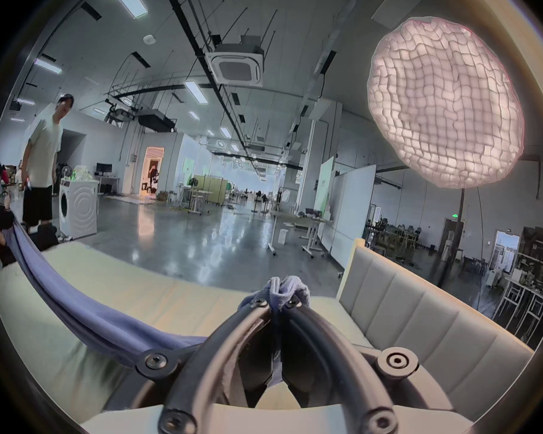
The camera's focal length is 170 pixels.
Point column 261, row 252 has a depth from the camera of 2.951 meters.
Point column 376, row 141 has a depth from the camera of 6.324 meters.
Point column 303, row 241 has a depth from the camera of 4.289 meters.
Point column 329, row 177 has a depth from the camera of 3.620 meters.
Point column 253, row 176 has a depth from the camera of 7.079 meters.
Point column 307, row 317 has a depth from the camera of 0.073 meters.
